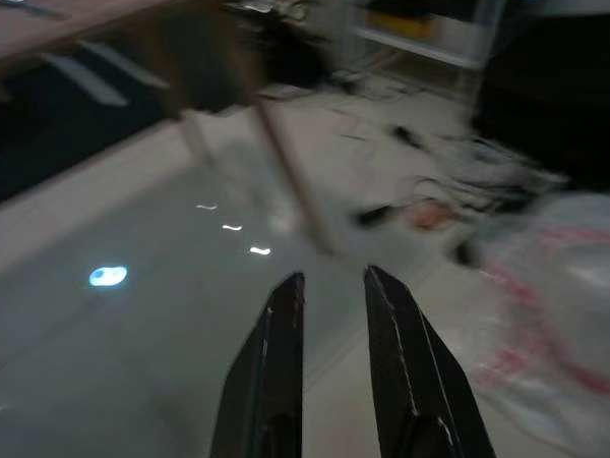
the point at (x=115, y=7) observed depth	564 millimeters
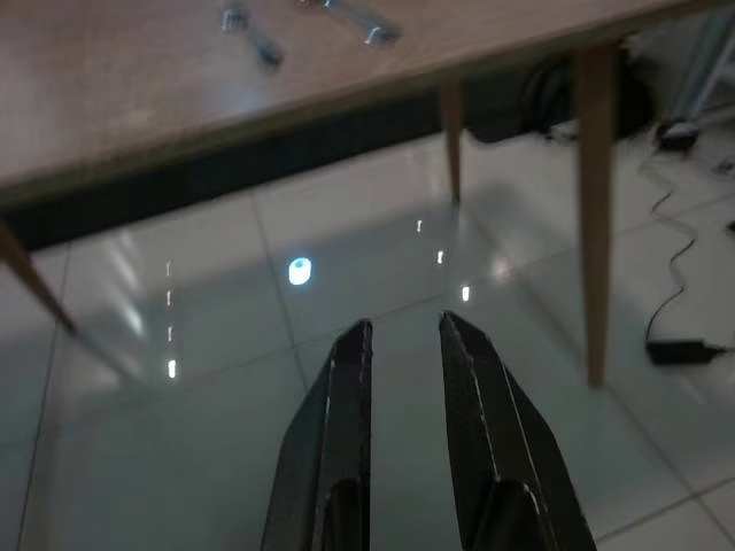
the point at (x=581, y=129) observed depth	596 millimeters
